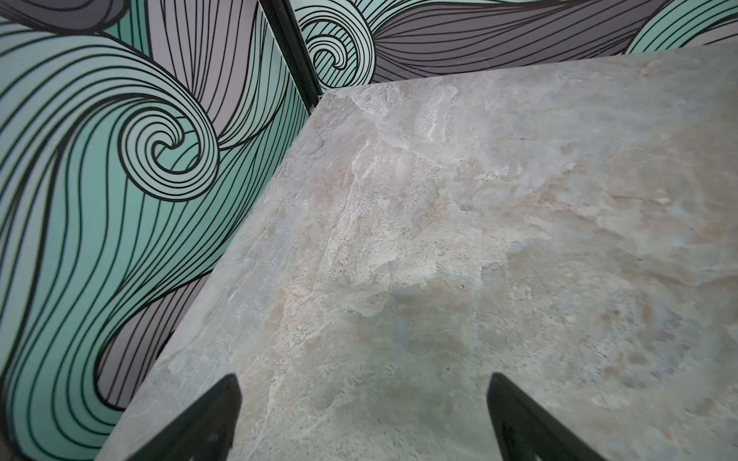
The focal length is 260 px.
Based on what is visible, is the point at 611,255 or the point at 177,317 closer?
the point at 611,255

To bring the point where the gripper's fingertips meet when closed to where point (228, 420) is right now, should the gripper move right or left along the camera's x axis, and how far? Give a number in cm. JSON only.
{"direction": "left", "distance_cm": 4.5}

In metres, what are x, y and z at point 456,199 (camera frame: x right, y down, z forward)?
(0.090, -0.033, 0.255)

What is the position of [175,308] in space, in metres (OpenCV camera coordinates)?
(-0.222, 0.081, 0.304)

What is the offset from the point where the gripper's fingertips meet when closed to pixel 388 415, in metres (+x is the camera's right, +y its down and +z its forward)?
(0.016, 0.062, 0.077)

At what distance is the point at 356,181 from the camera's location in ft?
1.005

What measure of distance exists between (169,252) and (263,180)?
162 millimetres

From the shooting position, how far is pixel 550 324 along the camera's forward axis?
0.177 metres

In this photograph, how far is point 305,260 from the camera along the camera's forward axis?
26.1 centimetres

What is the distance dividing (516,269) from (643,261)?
0.081 meters

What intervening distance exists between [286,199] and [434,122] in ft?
0.679

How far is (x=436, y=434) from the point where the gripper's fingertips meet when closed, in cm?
10.2

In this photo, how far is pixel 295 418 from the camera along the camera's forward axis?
0.607 feet

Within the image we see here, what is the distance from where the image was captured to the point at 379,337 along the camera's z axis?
0.660ft

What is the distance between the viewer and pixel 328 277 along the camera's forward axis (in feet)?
0.796

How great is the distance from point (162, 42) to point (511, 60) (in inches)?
16.51

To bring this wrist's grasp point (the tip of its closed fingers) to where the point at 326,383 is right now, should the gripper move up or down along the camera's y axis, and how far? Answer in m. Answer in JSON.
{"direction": "down", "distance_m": 0.053}

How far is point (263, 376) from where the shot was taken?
0.679 ft

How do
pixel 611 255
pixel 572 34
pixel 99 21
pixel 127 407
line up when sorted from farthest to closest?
pixel 572 34 → pixel 127 407 → pixel 99 21 → pixel 611 255

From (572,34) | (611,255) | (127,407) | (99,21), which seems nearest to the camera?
(611,255)

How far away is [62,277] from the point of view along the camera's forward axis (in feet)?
0.700

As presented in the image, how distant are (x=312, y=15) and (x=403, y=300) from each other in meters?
0.421

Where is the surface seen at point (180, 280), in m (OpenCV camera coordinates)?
(-0.218, 0.051, 0.307)

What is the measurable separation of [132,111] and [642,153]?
47.0 cm

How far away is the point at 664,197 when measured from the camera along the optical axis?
0.204m

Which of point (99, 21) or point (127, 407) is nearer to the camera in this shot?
point (99, 21)

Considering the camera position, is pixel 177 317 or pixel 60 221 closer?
pixel 60 221
